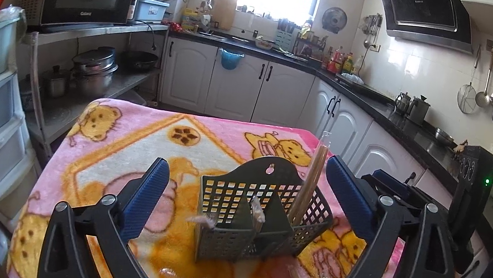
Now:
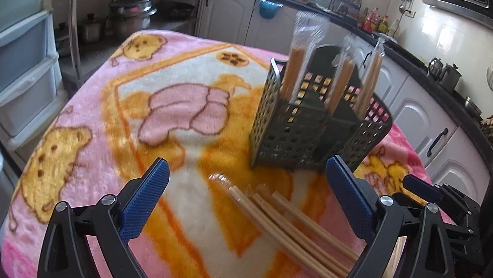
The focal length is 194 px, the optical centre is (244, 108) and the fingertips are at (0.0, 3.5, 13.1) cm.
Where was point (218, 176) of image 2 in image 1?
[166, 270]
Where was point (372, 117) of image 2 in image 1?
[311, 215]
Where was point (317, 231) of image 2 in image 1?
out of view
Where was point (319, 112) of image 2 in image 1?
[245, 232]
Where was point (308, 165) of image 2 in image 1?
[249, 256]
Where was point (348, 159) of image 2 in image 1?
[290, 248]
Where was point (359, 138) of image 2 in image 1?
[296, 236]
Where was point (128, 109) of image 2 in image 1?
[85, 202]
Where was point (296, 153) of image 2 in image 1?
[234, 252]
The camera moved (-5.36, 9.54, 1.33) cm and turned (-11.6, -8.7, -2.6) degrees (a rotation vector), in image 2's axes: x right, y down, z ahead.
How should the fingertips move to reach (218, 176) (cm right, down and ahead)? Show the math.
Same point in image 1: (166, 270)
Lens distortion: too large to triangulate
Estimated depth ≈ 22.1 cm
Right of the camera ≈ -3.1 cm
Down from the camera ≈ 8.1 cm
Offset = (right, down, depth) − fingertips = (-3.1, 8.1, 22.1) − (0.0, 3.5, 13.1) = (-3.1, 4.6, 9.0) cm
Is that point where the fingertips would close? no
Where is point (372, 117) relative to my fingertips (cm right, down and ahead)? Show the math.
Same point in image 1: (311, 215)
Lens distortion: too large to triangulate
Estimated depth ≈ 24.3 cm
Right of the camera ≈ 19.1 cm
Down from the camera ≈ 1.5 cm
Offset = (right, down, depth) − fingertips = (19.1, 1.5, 24.3) − (0.0, 3.5, 13.1) = (19.1, -2.0, 11.2) cm
Is that point where the fingertips would close? no
